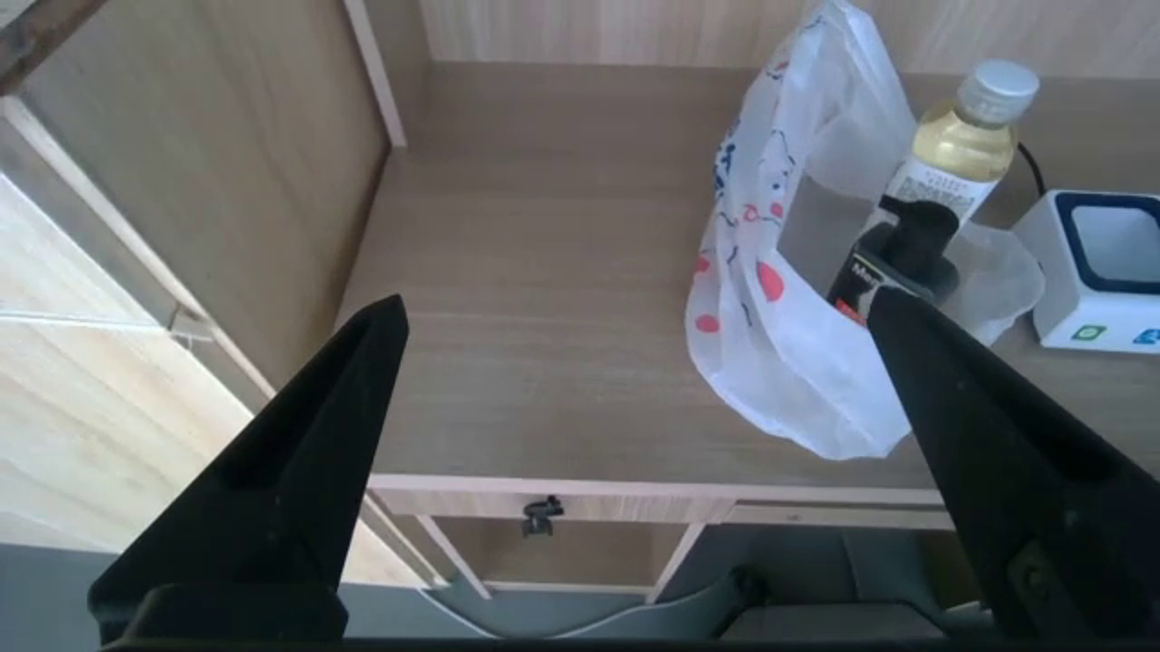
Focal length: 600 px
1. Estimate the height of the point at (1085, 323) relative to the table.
Roughly 3.3 cm.
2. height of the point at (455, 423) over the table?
Roughly 0.0 cm.
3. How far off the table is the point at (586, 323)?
Roughly 0.0 cm.
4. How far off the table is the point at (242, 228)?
Roughly 10.6 cm.
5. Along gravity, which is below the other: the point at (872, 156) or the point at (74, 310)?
The point at (872, 156).
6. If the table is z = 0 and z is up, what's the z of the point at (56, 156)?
Roughly 21.5 cm.
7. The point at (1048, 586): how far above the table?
Roughly 30.2 cm.
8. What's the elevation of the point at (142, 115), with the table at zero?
Roughly 19.9 cm.
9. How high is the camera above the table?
Roughly 38.6 cm.
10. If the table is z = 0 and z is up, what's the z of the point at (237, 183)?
Roughly 12.7 cm.
